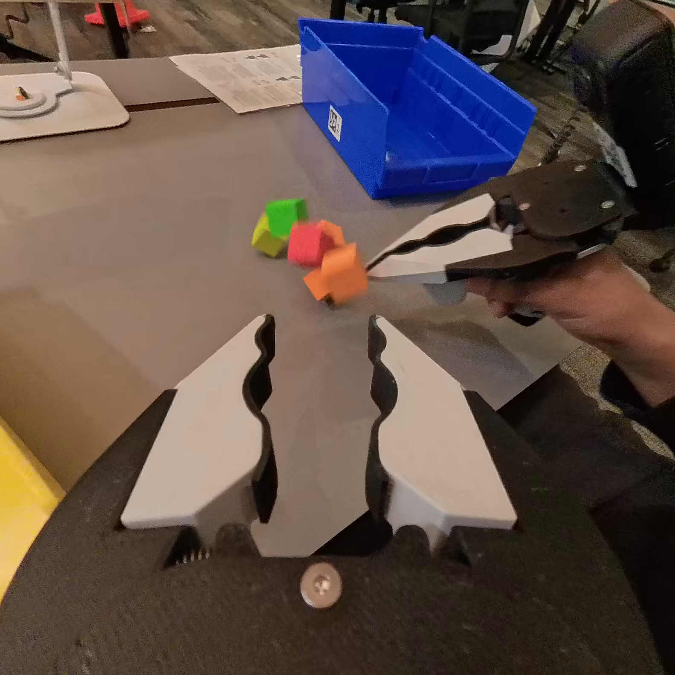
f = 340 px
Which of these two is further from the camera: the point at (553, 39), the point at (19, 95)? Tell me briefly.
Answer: Probably the point at (553, 39).
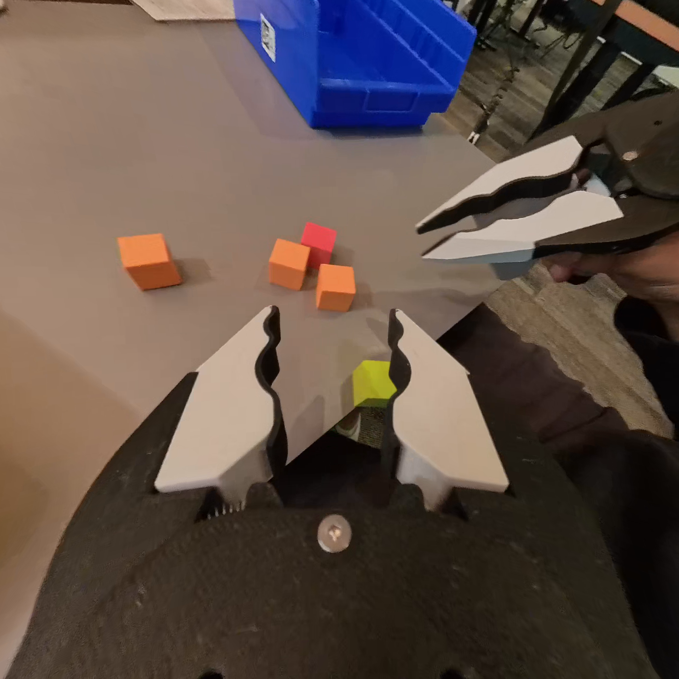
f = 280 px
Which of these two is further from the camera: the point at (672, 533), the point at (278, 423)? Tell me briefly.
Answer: Probably the point at (672, 533).
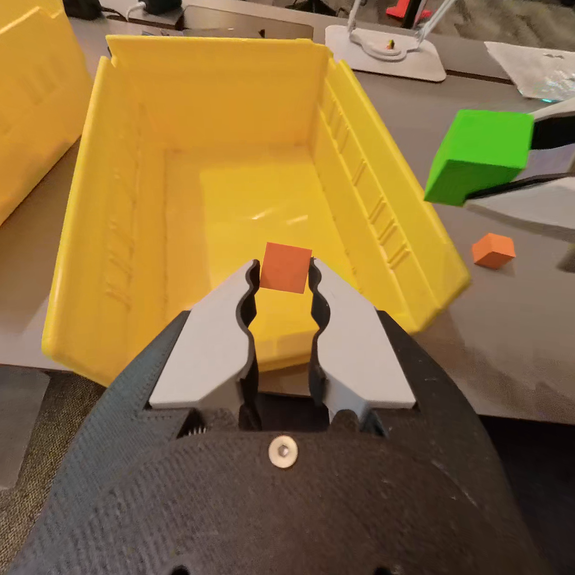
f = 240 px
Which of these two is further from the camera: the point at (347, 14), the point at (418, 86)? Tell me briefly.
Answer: Probably the point at (347, 14).
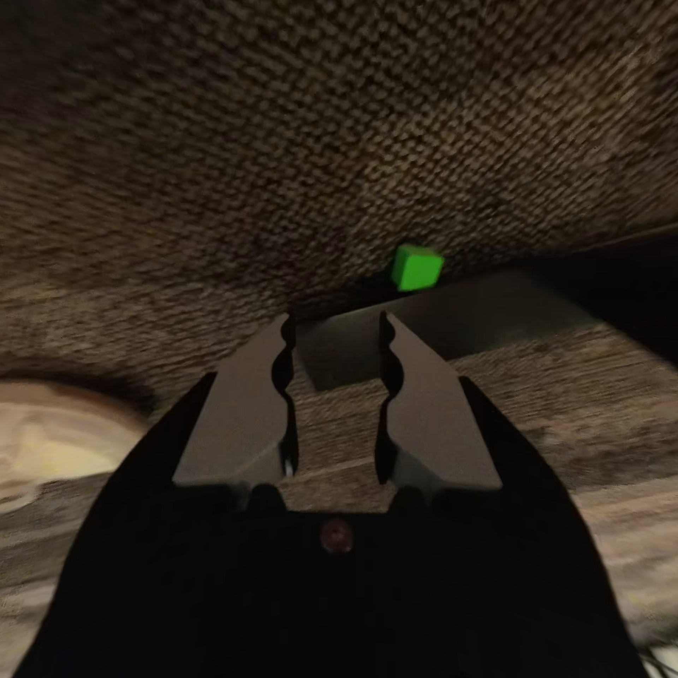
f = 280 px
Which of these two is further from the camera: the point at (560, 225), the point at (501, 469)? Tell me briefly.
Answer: Probably the point at (560, 225).
